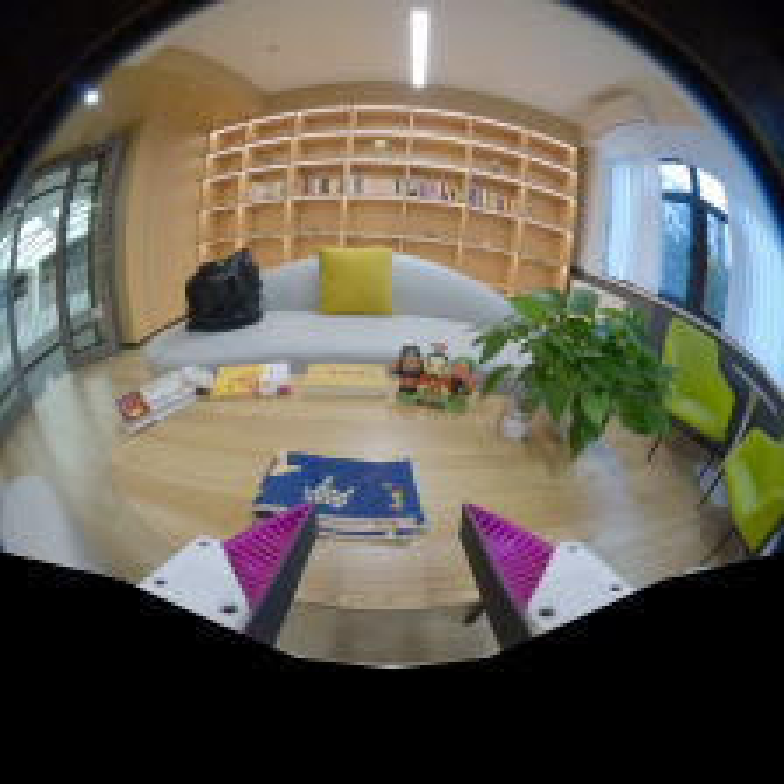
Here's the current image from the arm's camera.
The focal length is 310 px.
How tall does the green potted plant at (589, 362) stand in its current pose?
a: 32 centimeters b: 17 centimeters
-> a
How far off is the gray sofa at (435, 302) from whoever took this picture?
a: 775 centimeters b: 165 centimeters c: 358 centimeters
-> b
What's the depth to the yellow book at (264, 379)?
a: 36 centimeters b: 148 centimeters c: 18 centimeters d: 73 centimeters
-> d
